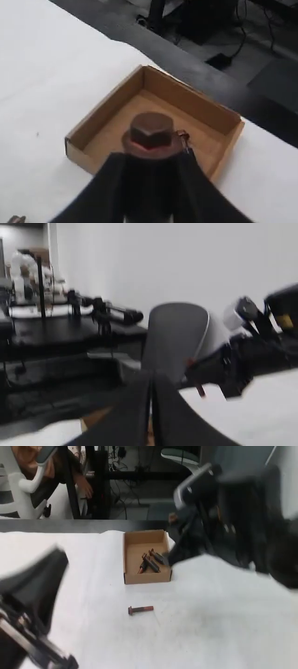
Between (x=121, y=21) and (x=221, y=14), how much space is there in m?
1.26

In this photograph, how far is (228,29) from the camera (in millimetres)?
1773

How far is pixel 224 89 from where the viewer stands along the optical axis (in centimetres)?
48.6

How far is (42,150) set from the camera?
1.220 feet

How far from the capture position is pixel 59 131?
0.39 metres

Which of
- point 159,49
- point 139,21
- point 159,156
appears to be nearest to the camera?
point 159,156

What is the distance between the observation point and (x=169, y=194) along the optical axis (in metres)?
0.11

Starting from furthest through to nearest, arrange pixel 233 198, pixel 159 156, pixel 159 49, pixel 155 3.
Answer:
pixel 155 3, pixel 159 49, pixel 233 198, pixel 159 156

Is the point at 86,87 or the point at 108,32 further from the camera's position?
the point at 108,32

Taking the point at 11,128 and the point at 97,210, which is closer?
the point at 97,210

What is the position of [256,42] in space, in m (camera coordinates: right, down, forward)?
(0.584, -0.374, 1.734)

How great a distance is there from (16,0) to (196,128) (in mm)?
375

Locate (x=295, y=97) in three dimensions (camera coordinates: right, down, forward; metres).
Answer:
(0.420, -0.040, 0.930)

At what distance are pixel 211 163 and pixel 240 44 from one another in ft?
4.72

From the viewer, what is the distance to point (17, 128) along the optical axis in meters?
0.39

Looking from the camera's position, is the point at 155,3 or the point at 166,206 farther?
the point at 155,3

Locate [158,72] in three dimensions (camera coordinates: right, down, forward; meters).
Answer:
(0.012, -0.053, 0.431)

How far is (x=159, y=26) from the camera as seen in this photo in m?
1.51

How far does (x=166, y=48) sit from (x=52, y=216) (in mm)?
313

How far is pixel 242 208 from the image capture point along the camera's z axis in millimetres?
368

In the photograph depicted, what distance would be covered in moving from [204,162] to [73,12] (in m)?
0.34

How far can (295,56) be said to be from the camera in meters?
1.70

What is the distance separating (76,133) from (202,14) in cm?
134.3
